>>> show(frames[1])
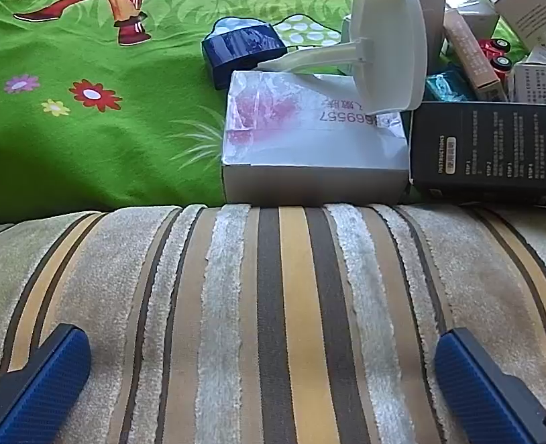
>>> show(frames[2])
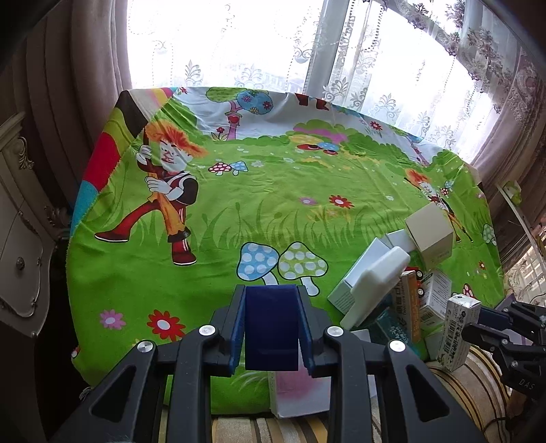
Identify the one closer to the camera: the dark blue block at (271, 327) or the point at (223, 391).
dark blue block at (271, 327)
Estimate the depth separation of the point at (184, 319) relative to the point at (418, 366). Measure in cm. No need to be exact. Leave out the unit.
12
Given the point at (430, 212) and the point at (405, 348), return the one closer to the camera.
point at (405, 348)
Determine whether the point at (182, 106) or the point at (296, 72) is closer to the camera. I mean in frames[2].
point at (182, 106)
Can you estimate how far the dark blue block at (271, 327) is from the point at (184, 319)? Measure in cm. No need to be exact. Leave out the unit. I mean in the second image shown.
11
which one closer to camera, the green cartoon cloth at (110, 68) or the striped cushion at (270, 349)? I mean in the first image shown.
striped cushion
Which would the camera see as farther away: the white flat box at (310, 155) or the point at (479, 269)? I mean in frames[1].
white flat box at (310, 155)
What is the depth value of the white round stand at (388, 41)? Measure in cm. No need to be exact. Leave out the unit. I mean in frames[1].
18
